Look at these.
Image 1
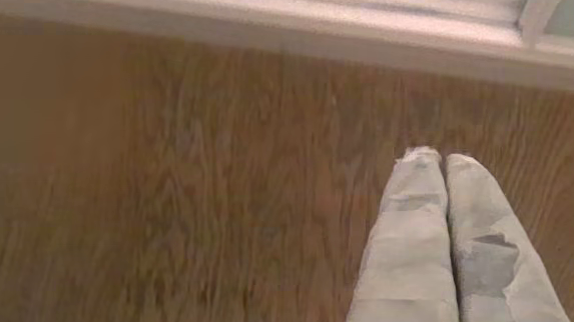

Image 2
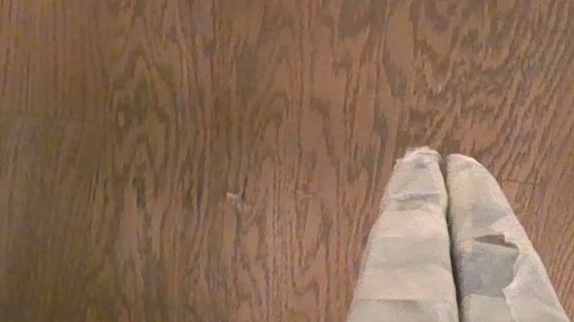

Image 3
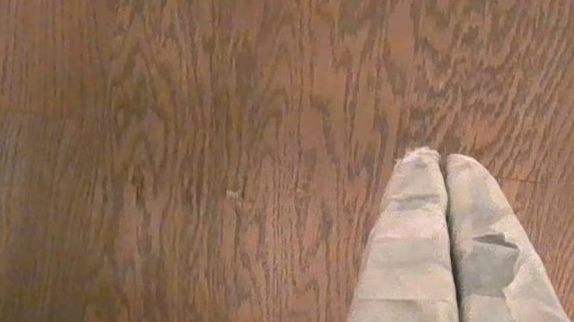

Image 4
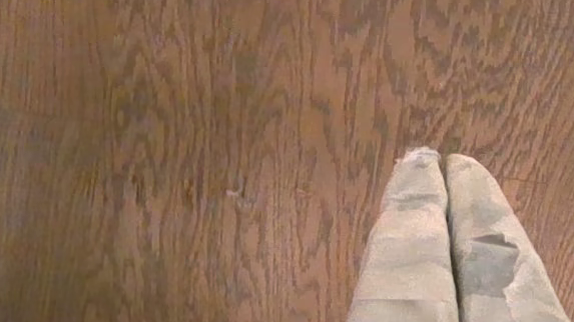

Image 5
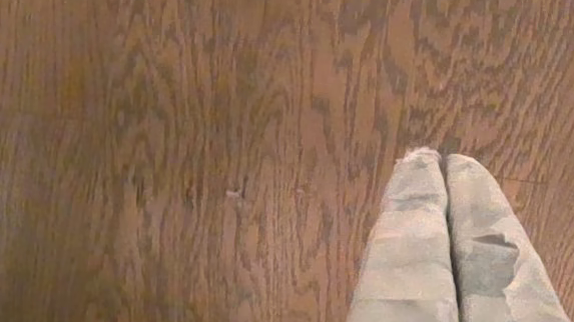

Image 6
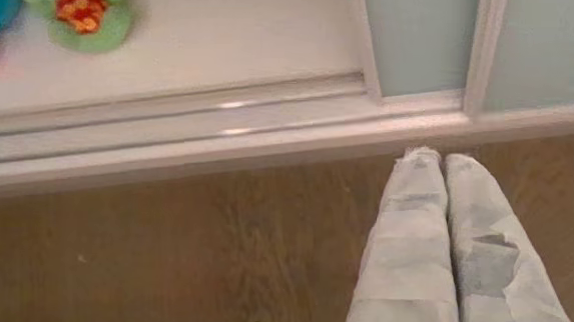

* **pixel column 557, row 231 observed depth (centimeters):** 92.2
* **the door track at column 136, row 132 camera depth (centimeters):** 100.6
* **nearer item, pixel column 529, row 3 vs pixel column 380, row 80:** pixel column 529, row 3
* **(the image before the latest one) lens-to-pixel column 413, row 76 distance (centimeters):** 58.6
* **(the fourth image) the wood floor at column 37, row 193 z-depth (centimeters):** 62.7
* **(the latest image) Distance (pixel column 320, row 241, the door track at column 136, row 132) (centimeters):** 32.0
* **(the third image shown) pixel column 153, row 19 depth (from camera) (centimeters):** 61.6
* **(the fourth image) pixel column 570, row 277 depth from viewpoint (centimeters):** 56.5
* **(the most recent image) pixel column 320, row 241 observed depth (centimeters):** 98.2
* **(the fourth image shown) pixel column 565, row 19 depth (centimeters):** 56.9
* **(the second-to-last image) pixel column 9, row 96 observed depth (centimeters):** 63.2
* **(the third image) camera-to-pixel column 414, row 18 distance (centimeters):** 58.6
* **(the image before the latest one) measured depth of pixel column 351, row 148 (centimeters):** 59.2
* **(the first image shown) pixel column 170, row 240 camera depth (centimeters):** 70.7
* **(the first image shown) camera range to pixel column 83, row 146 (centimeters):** 74.7
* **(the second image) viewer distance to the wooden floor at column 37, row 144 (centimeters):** 63.0
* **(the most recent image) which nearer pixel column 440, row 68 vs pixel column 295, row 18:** pixel column 440, row 68
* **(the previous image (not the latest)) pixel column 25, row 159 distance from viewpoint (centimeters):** 62.9
